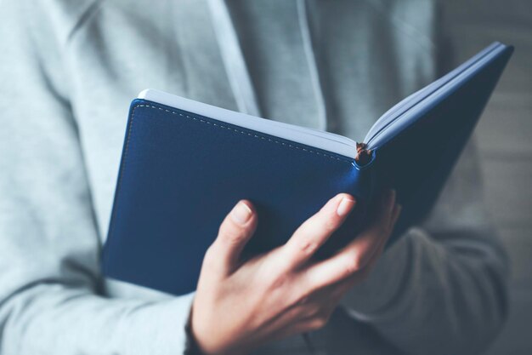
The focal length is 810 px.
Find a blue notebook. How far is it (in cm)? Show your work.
Pixel: (275, 172)
Opposite edges: (112, 216), (479, 114)
Span in the image = √((479 - 112)² + (216 - 114)²) = 381 px
Actual span ≈ 24.0 cm
Distance from the camera = focal length · actual span / span in the image = 810 · 24.0 / 381 = 51.0 cm
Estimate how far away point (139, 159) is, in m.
0.502
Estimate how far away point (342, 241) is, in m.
0.548
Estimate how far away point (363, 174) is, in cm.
47.6
